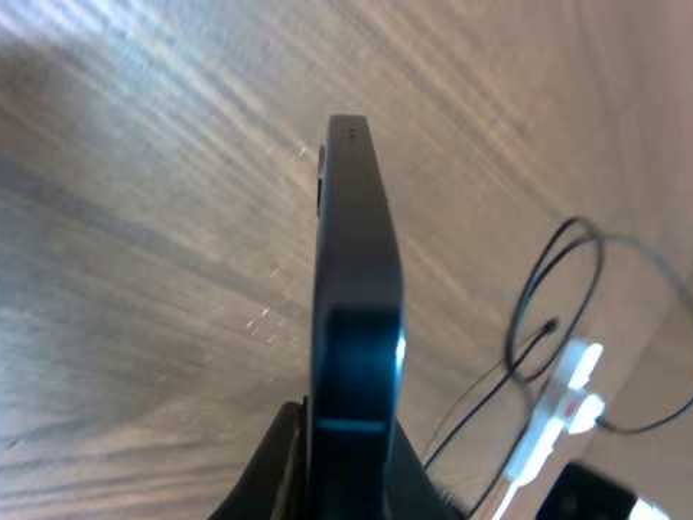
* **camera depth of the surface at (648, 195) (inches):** 23.6
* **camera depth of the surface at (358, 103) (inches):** 9.6
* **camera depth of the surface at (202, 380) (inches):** 9.6
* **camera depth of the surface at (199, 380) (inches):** 9.5
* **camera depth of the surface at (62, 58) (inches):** 6.0
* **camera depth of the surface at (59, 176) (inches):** 6.5
